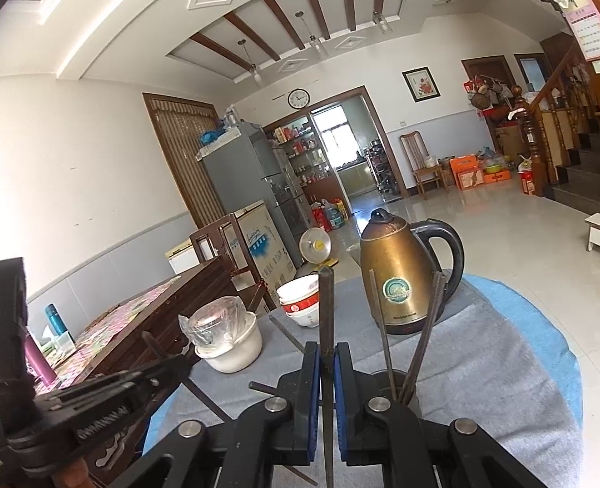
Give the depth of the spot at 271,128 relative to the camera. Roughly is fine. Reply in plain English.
The spot at 271,128 is at a depth of 180 in.
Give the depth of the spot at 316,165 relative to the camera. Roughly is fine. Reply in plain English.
The spot at 316,165 is at a depth of 184 in.
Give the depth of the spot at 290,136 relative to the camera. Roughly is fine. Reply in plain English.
The spot at 290,136 is at a depth of 181 in.
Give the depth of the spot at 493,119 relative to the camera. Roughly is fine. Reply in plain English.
The spot at 493,119 is at a depth of 142 in.
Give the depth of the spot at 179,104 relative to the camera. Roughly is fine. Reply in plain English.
The spot at 179,104 is at a depth of 117 in.
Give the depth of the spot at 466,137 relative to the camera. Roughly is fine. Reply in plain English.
The spot at 466,137 is at a depth of 152 in.
